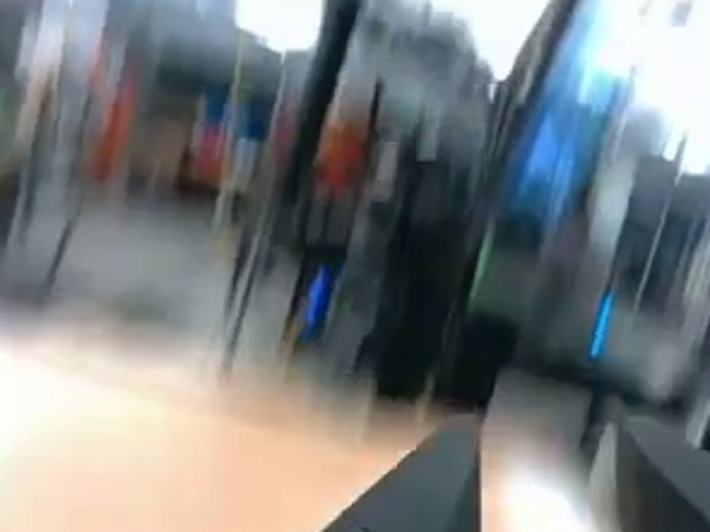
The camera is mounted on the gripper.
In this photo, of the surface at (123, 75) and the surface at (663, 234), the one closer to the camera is the surface at (663, 234).
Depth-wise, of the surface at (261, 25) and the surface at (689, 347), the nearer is the surface at (689, 347).
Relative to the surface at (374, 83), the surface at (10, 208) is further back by 0.83 m.
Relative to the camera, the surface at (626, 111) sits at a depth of 2.32 m.
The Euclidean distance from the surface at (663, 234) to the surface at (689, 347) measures 0.35 m.
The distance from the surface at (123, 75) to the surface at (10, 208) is 0.64 m.
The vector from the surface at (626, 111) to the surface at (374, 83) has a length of 0.78 m.
